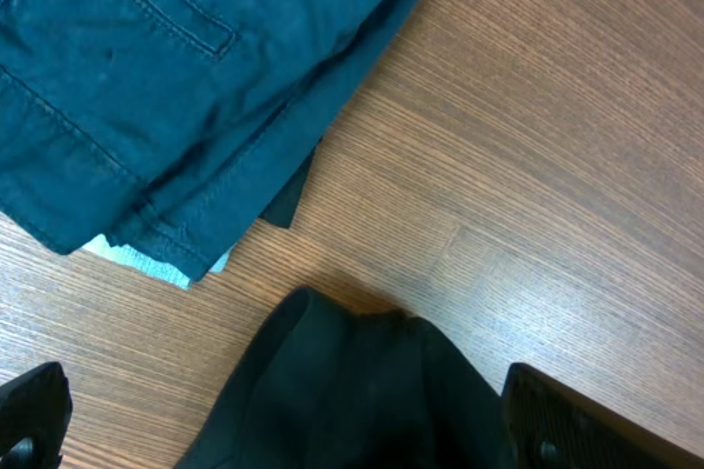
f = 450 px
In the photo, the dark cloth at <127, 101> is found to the left of the gripper.
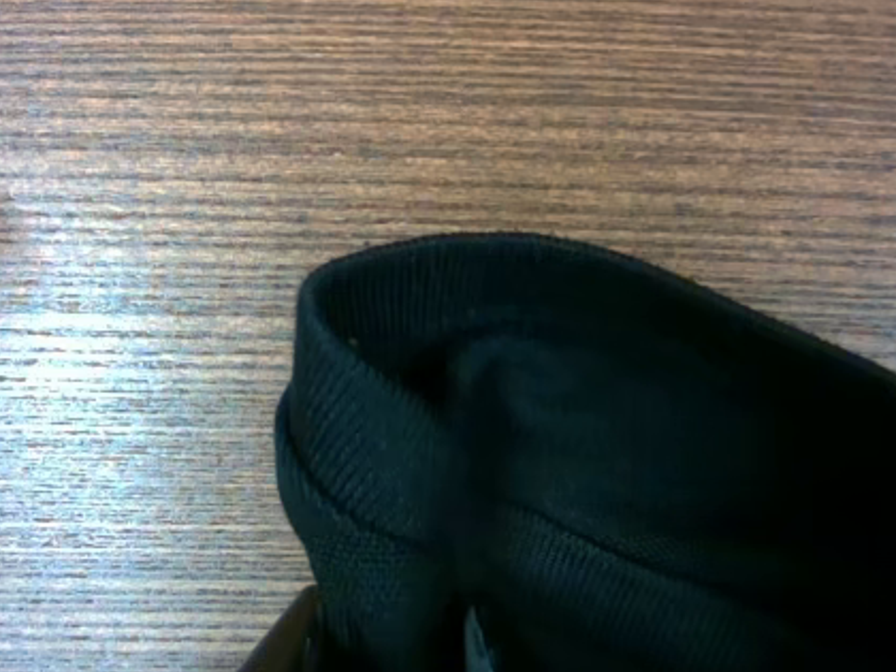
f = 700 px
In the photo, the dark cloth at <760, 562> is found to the right of the gripper.
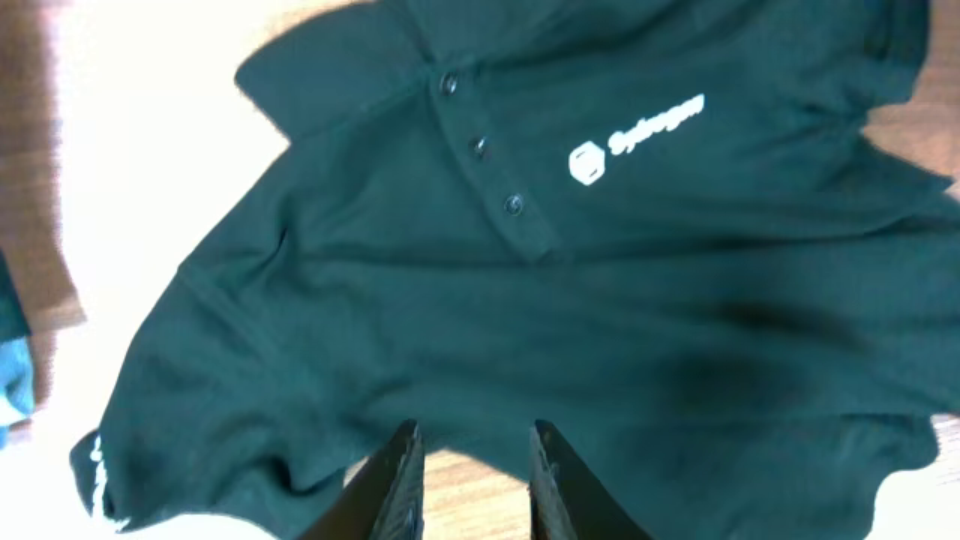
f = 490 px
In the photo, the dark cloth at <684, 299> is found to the right of the gripper.
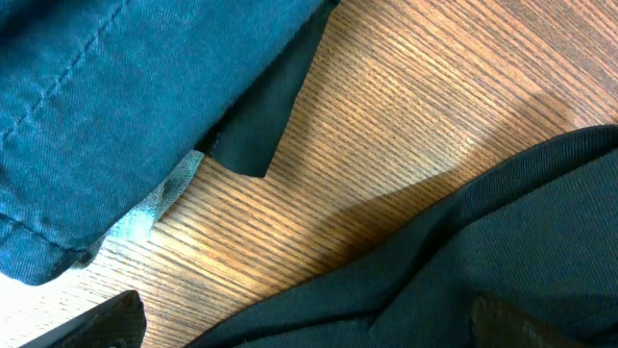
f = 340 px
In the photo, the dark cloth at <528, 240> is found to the right of the gripper.
